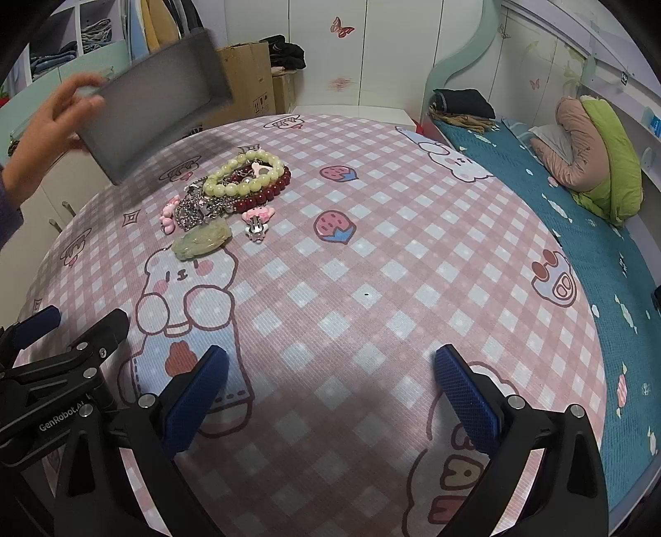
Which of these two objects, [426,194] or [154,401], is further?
[426,194]

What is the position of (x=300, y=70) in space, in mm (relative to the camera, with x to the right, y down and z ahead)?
(-176, -1139, 1066)

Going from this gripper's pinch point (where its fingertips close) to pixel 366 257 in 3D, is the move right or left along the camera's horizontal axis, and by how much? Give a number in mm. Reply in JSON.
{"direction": "right", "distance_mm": 19}

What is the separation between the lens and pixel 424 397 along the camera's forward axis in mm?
102

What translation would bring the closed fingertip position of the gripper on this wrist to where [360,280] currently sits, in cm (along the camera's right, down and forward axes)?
(1.5, -3.4, 1.1)

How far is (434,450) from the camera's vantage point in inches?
3.40

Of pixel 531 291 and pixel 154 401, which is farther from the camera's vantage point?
pixel 531 291

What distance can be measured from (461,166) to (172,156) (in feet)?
1.12

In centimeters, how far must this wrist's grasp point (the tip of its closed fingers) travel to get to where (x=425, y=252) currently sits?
8.1

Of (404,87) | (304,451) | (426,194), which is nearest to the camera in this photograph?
(304,451)

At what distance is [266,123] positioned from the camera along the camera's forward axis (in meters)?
0.29

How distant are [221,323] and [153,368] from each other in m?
0.05

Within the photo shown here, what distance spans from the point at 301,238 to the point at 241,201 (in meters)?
0.06

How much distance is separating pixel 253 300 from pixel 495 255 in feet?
0.52

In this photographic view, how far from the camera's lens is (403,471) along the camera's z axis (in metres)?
0.08

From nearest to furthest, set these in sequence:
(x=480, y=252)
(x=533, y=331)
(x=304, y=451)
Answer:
1. (x=304, y=451)
2. (x=533, y=331)
3. (x=480, y=252)

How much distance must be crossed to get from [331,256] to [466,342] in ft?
0.30

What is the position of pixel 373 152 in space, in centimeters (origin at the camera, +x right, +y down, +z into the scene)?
(4.1, -12.3, 23.0)

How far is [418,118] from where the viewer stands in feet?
4.18

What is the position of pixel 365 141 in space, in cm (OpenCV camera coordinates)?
(3.6, -14.3, 24.4)

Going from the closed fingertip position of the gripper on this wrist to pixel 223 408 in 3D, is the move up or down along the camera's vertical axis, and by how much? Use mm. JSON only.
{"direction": "down", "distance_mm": 24}

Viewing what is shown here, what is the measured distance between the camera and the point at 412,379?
10.7cm

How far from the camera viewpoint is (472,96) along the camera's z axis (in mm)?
938

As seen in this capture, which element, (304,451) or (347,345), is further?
(347,345)

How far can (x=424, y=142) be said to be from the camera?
0.823ft

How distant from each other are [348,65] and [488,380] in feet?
5.04

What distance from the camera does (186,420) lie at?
0.07m
